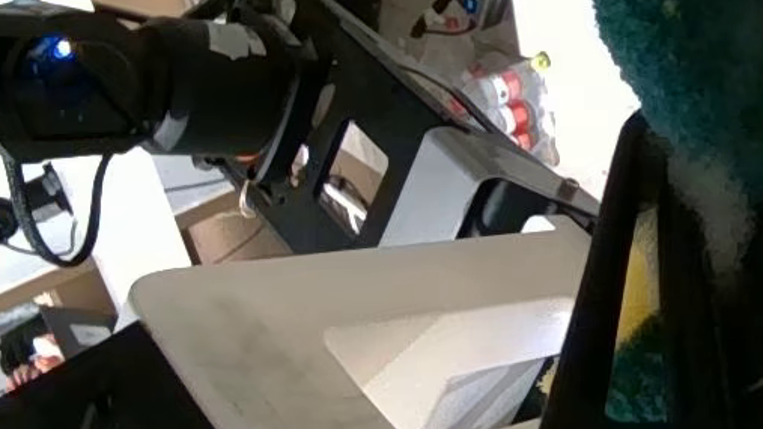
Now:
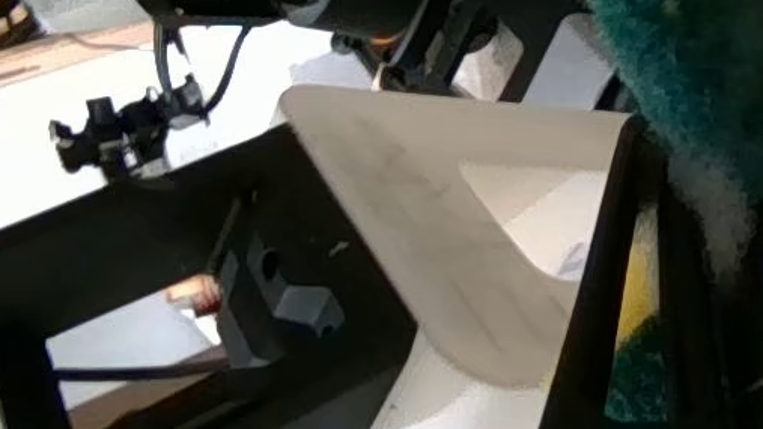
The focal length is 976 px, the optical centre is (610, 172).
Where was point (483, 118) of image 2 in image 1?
[344, 272]
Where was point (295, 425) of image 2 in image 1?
out of view
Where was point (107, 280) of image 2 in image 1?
out of view
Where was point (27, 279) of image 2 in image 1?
out of view
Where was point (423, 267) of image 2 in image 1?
out of view
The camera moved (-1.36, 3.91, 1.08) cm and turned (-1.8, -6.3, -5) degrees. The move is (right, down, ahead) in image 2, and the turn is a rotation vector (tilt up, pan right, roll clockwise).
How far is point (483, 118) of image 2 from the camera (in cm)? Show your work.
In image 1: (344, 272)
Lens distortion: small
With the camera's turn undone = (344, 272) rotated by (1.8, 6.3, 5) degrees = (451, 221)
Parallax in y = 221 - 118 = 103 px
Pixels from centre = 221 - 172 = 49 px
Depth = (focal length · move down - pixels from centre · move ahead) / parallax = (976 · 3.91 - 49 · 1.08) / 103 = (3816.16 - 52.92) / 103 = 3763.24 / 103 = 36.5 cm
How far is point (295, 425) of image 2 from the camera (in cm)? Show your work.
In image 1: out of view, so can't triangulate
Estimated depth ≈ 24.1 cm
